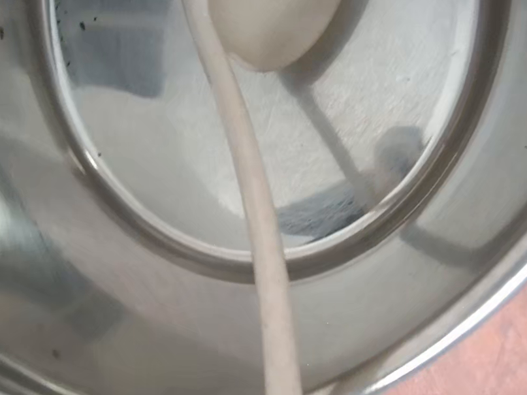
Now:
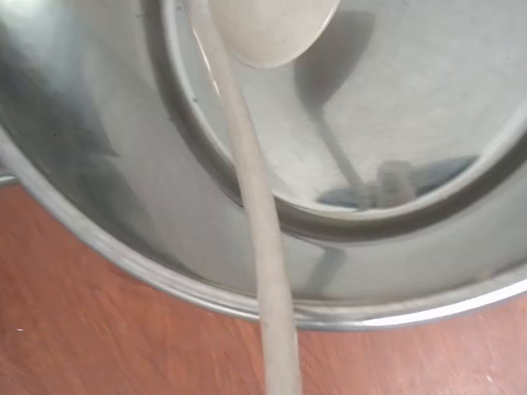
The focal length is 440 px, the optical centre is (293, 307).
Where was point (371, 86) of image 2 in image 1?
[271, 123]
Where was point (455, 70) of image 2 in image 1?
[354, 97]
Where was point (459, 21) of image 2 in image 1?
[350, 47]
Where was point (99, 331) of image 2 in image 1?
hidden
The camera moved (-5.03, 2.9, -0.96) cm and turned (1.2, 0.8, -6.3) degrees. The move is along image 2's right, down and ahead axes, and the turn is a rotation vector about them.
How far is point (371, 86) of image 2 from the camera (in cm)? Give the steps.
Same point in image 1: (271, 123)
Lens distortion: small, but non-square pixels can throw off triangulation
Estimated depth ≈ 25.6 cm
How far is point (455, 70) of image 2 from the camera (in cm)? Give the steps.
Same point in image 1: (354, 97)
Lens distortion: small, but non-square pixels can throw off triangulation
Estimated depth ≈ 24.5 cm
